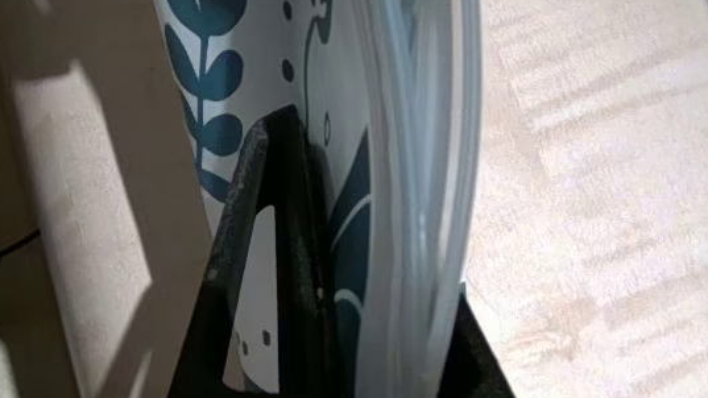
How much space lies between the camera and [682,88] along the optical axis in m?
0.268

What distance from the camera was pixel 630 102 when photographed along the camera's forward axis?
260 mm

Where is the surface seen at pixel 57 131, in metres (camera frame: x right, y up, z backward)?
(-0.079, 0.018, -0.216)

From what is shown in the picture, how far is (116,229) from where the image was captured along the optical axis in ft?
0.684

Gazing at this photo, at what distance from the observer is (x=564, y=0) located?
0.263 m

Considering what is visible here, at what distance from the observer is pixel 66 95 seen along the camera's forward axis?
0.215m

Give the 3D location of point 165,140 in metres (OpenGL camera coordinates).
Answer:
(-0.049, 0.015, -0.213)

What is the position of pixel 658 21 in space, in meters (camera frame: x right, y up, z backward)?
(0.092, 0.055, -0.272)

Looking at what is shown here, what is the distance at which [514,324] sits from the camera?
229mm

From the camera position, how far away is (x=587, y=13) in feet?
0.867

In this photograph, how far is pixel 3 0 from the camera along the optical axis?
228 millimetres

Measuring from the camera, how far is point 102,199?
210mm
